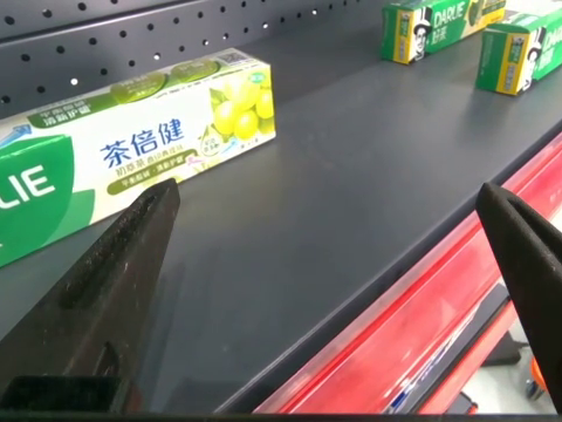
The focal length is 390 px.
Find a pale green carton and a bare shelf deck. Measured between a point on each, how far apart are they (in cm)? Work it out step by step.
Pale green carton: pixel (98, 152), depth: about 19.4 cm
Bare shelf deck: pixel (333, 222), depth: about 20.4 cm
Difference in the image plane: about 12.4 cm
Depth difference = 20.4 - 19.4 = 1.0 cm
Distance = sqrt(difference in the image plane^2 + depth difference^2) = sqrt(12.4^2 + 1.0^2) = 12.4 cm
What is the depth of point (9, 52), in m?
0.277
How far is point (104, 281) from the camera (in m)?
0.085
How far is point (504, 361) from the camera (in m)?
1.064
